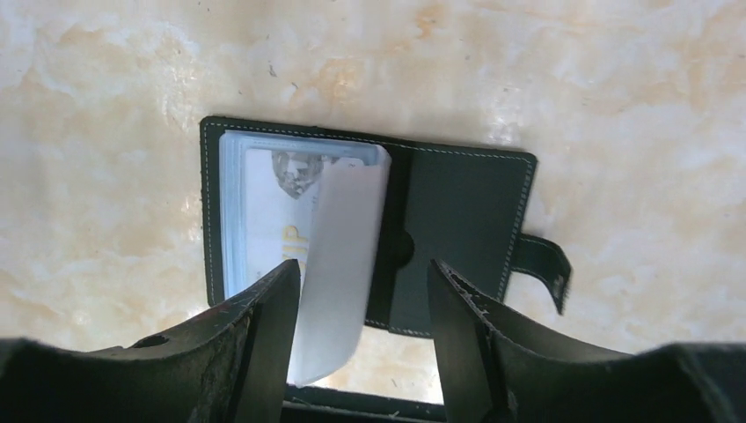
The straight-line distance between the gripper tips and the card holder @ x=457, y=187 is 60 mm.
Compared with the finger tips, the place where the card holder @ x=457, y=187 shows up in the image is higher.
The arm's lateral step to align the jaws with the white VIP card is 38 mm left.
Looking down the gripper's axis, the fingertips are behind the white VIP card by 47 mm.
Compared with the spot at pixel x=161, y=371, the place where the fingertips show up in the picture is higher.
